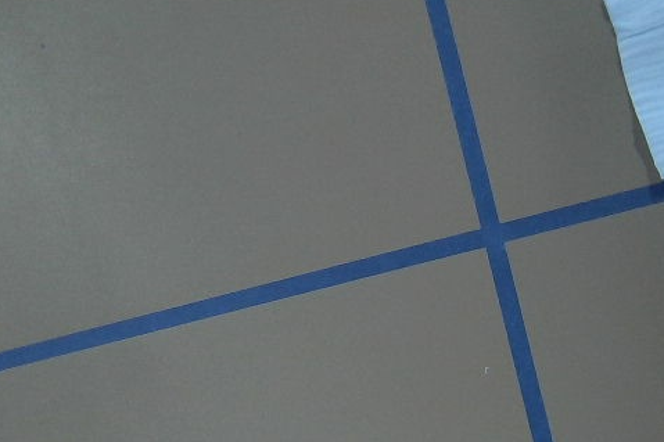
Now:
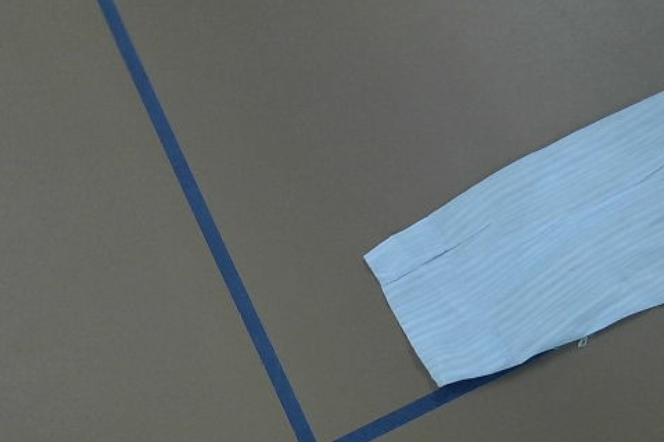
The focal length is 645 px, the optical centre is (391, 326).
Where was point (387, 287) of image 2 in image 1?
[625, 42]
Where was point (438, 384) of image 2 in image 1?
[662, 176]
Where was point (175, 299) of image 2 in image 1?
[361, 11]
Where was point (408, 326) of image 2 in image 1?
[640, 96]
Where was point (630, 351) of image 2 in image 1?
out of view
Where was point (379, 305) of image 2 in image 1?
[609, 63]
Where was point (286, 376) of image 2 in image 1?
[477, 130]
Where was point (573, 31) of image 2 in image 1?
out of view
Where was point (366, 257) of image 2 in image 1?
out of view
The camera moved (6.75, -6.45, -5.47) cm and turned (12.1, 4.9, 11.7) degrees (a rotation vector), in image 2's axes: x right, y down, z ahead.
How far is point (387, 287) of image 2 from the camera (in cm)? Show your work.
Match in image 1: (625, 42)
Lens distortion: small
With the camera's turn undone = (625, 42) rotated by (-12.1, -4.9, -11.7) degrees = (507, 165)
Shift in y = 165 − 287 = -122 px
Pixels from centre = 165 − 326 = -161 px
Depth = (focal length × move down − pixels from centre × move ahead) / shift = (645 × (-6.45) − (-161) × (-5.47)) / (-122) = (-4160.25 − 880.67) / (-122) = -5040.92 / (-122) = 41.3 cm
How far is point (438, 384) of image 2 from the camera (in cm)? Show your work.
Match in image 1: (662, 176)
Lens distortion: small
With the camera's turn undone = (662, 176) rotated by (-12.1, -4.9, -11.7) degrees = (572, 273)
Shift in x = 572 − 438 = 134 px
Pixels from centre = 572 − 391 = 181 px
Depth = (focal length × move right − pixels from centre × move ahead) / shift = (645 × 6.75 − 181 × (-5.47)) / 134 = (4353.75 − (-990.07)) / 134 = 5343.82 / 134 = 39.9 cm
